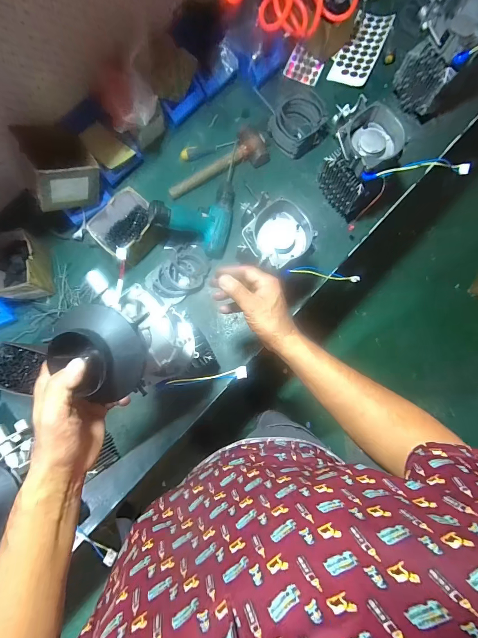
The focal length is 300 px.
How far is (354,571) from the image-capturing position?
18.3cm

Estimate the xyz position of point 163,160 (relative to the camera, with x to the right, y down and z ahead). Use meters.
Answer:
(-0.214, -0.446, 0.844)

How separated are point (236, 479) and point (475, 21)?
3.335 ft

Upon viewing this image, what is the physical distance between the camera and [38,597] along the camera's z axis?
0.893 ft

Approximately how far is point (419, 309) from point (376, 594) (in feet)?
5.02

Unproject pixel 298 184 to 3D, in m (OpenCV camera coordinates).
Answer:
(0.158, -0.358, 0.799)

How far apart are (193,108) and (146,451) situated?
0.90 m

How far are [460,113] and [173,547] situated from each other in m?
1.13

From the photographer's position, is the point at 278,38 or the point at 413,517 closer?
the point at 413,517

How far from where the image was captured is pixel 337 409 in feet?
1.29

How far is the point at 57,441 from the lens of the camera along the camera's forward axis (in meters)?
0.28

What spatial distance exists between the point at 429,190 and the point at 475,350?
761mm

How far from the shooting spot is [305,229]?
1.924 feet

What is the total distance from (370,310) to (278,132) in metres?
0.99

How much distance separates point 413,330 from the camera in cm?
144.3

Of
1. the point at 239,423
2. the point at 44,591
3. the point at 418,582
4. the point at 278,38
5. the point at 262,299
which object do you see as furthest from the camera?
the point at 239,423

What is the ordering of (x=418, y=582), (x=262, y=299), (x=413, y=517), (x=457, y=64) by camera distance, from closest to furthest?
(x=418, y=582) < (x=413, y=517) < (x=262, y=299) < (x=457, y=64)

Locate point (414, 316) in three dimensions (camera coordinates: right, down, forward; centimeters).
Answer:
(84.5, -1.0, 145.2)

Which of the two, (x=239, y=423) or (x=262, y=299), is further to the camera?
(x=239, y=423)

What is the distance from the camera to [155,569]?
0.27m

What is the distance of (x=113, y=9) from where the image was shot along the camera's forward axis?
24.38 inches

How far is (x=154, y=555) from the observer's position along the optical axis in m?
0.28

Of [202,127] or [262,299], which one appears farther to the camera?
[202,127]
